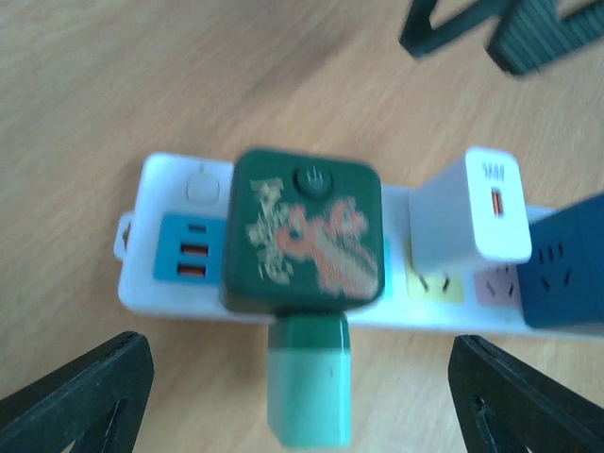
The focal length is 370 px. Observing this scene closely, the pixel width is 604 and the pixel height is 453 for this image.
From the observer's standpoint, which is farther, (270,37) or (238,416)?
(270,37)

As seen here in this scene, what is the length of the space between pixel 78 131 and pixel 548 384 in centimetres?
24.2

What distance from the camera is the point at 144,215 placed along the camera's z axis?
0.17 metres

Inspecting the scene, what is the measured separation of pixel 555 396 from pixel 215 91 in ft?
0.78

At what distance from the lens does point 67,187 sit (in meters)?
0.20

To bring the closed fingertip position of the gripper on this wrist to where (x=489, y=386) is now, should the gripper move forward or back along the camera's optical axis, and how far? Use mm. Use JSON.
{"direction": "back", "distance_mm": 19}

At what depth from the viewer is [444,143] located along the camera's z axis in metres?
0.27

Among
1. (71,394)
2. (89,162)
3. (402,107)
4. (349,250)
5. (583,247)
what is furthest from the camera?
(402,107)

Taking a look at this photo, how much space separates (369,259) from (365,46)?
8.76 inches

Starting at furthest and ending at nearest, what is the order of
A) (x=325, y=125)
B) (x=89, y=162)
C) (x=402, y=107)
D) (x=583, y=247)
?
(x=402, y=107)
(x=325, y=125)
(x=89, y=162)
(x=583, y=247)

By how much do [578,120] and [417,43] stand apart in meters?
0.24

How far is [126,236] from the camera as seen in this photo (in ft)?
0.64

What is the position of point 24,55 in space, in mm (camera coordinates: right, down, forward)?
(-167, -102, 222)

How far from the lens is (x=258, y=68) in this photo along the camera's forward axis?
0.846ft

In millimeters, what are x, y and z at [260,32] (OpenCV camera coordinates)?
(-28, -141, 270)

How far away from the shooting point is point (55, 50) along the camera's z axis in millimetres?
228

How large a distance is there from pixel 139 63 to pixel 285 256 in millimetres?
191

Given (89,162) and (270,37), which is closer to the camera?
(89,162)

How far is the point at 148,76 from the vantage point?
0.24 meters

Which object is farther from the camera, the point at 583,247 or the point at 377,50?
the point at 377,50

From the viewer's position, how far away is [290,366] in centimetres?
13.0

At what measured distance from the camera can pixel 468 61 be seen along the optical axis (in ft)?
1.02

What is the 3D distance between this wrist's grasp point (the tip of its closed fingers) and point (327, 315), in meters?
0.04

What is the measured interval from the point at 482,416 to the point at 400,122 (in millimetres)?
225

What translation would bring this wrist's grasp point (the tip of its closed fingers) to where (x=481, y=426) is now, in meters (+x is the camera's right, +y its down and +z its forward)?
(0.039, 0.010, -0.016)

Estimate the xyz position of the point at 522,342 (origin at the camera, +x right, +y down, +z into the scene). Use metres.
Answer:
(0.141, 0.075, 0.231)

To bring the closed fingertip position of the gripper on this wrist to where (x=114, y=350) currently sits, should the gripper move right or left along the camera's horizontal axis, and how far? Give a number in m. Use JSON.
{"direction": "left", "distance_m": 0.040}
